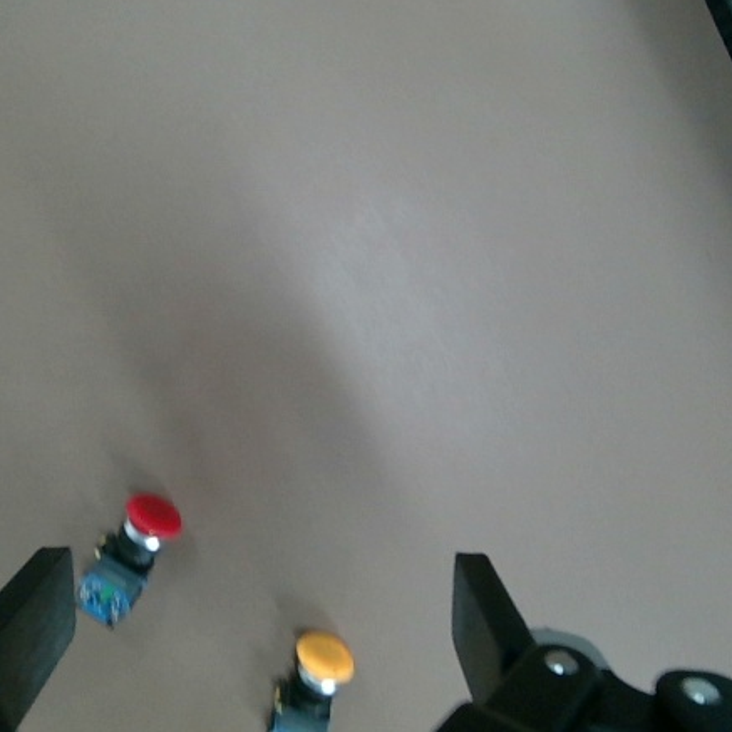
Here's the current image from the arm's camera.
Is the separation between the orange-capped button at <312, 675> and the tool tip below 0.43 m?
Yes.
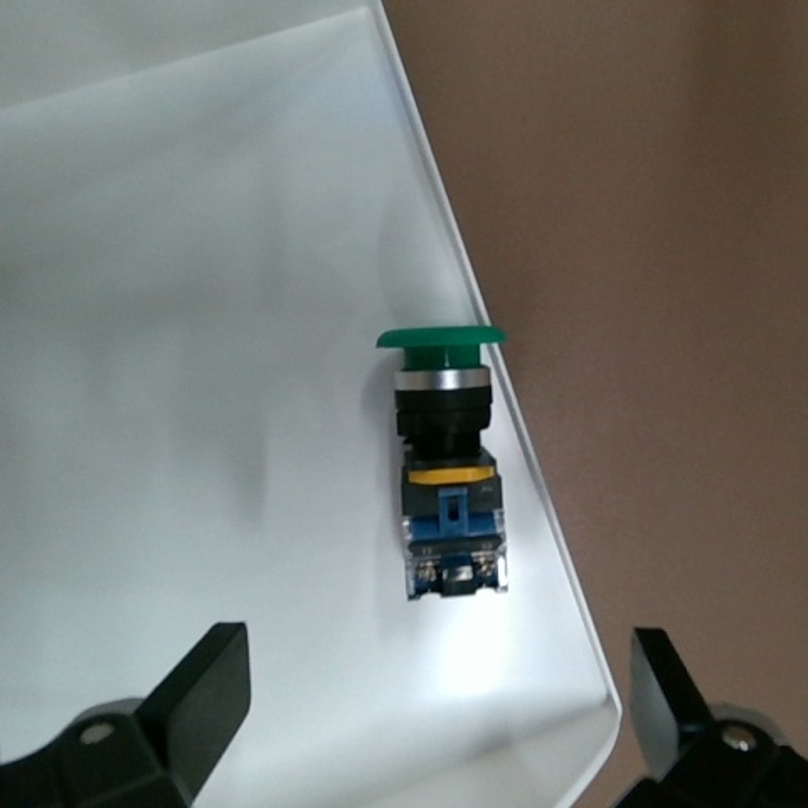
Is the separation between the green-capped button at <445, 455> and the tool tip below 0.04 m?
No.
